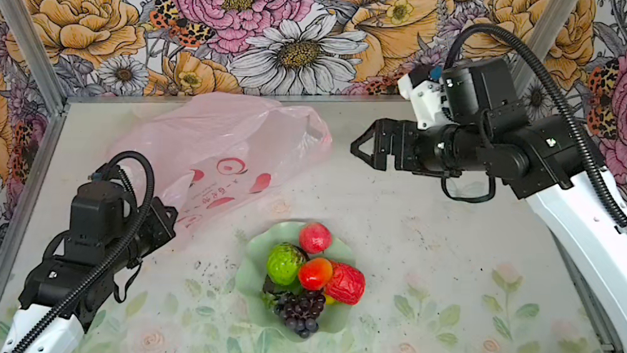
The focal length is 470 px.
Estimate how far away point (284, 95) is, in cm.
129.0
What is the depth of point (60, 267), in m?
0.547
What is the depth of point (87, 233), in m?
0.569
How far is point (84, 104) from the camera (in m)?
1.265
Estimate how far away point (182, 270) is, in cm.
94.1
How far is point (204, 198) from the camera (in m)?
1.023
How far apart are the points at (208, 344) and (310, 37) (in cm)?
71.3
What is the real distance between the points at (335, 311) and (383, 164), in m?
0.371
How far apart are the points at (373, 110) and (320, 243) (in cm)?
49.9
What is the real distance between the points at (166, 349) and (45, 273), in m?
0.378
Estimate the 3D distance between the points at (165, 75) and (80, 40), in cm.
21.8
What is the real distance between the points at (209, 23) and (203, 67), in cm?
14.1
